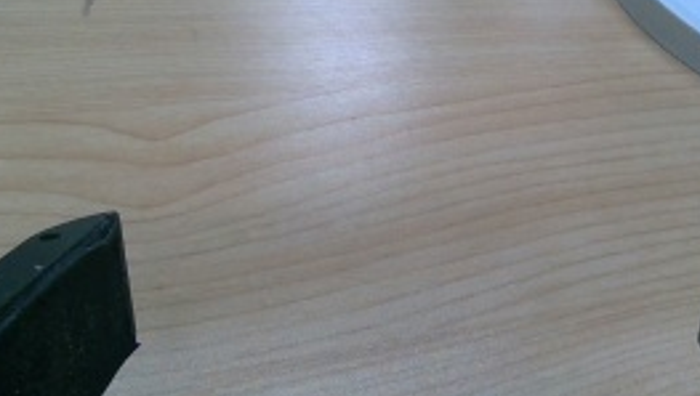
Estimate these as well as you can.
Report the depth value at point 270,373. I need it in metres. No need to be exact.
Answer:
0.12
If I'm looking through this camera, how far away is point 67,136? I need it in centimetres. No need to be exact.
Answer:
16
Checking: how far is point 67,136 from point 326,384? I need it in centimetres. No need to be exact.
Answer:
10
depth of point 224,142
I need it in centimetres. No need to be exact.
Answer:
16
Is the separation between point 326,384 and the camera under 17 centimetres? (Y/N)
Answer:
Y
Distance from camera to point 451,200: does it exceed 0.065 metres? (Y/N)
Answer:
Y
